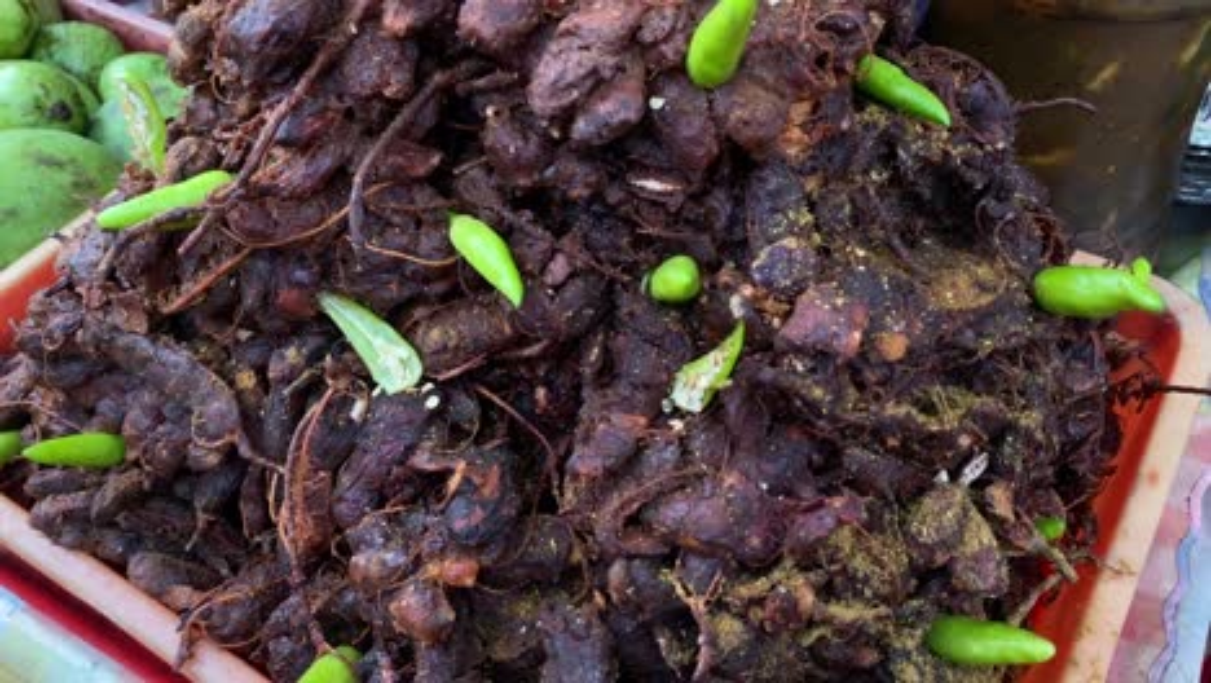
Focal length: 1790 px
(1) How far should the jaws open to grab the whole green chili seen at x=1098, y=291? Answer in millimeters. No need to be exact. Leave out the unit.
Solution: 19
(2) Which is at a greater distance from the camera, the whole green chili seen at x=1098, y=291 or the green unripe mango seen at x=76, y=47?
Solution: green unripe mango
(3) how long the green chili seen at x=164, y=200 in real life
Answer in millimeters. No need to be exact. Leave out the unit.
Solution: 56
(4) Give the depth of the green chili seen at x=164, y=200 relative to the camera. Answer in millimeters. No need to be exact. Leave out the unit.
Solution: 704
